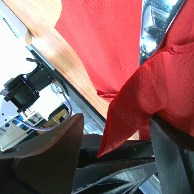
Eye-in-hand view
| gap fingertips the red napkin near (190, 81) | 8.2 centimeters |
